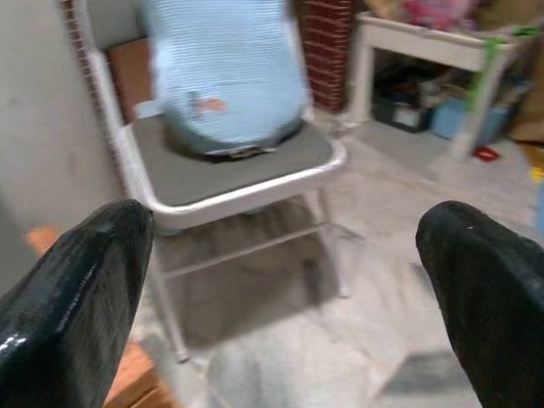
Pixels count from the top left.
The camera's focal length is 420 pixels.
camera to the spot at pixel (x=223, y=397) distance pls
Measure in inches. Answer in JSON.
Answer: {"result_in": 34.5}
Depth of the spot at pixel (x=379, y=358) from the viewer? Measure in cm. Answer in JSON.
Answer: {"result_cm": 94.0}
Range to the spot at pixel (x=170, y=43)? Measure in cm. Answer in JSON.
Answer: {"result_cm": 74.5}
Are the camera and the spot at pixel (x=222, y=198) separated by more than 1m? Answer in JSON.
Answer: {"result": false}
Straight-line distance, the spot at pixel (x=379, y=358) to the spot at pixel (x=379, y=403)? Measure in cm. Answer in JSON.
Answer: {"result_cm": 9.8}
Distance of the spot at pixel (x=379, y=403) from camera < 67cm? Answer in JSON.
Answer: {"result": false}
